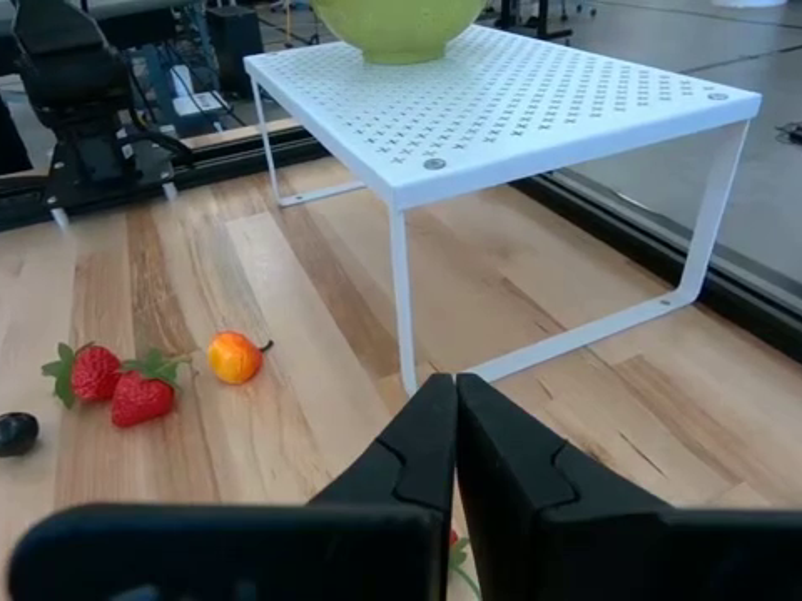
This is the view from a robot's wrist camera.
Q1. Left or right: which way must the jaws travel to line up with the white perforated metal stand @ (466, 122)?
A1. right

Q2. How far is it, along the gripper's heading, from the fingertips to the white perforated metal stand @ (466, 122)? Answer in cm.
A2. 20.4 cm

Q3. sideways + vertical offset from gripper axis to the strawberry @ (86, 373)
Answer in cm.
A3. left: 20.0 cm and down: 9.5 cm

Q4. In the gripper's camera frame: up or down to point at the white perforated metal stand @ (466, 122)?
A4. up

